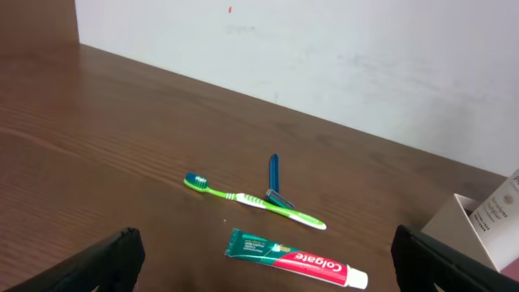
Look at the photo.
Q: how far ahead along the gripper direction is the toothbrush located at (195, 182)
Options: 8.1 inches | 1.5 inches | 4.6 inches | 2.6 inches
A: 8.1 inches
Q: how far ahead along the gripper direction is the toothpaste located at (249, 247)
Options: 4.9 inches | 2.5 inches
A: 4.9 inches
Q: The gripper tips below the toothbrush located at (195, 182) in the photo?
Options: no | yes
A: yes
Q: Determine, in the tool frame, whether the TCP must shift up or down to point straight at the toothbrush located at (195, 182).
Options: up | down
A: down
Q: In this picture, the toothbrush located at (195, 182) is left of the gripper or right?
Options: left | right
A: left
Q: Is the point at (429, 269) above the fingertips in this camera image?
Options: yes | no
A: no
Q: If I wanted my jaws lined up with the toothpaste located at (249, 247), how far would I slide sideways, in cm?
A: 1.2 centimeters left
